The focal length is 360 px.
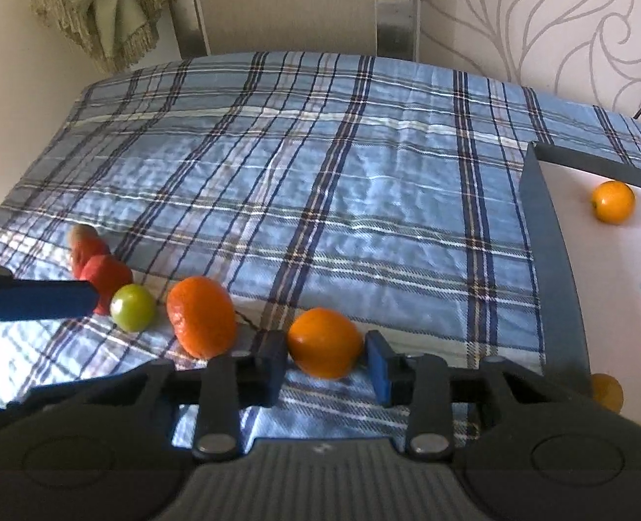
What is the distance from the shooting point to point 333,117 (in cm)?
32.6

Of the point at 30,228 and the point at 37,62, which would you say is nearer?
the point at 30,228

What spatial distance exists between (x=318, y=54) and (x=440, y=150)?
0.662 feet

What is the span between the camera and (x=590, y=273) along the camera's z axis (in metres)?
0.179

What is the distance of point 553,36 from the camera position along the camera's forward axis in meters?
0.374

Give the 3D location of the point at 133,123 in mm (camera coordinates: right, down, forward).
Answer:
(-223, -161, 371)

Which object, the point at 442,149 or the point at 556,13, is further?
the point at 556,13

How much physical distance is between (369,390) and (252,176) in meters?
0.185

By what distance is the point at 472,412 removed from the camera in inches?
5.22

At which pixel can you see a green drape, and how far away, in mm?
[107, 2], 363 mm

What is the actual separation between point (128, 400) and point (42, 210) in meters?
0.318

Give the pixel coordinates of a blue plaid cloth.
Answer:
(318, 184)

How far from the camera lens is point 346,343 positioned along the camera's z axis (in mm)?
139

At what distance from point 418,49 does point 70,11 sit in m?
0.509

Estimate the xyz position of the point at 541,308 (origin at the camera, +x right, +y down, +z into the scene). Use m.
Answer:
(0.118, 0.027, 0.168)

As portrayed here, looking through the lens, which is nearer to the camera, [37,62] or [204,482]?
[204,482]

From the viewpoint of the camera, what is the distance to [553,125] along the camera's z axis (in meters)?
0.305

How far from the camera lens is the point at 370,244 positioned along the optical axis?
8.43 inches

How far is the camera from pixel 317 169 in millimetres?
269
